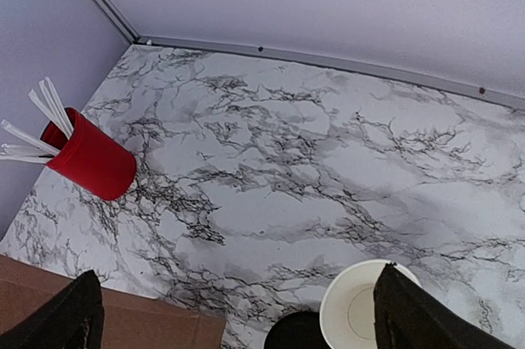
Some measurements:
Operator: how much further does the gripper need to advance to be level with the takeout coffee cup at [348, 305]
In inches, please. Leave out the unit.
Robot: 3.3
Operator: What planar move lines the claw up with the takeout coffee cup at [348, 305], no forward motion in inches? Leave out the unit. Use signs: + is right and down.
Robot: [+3.6, +5.8]
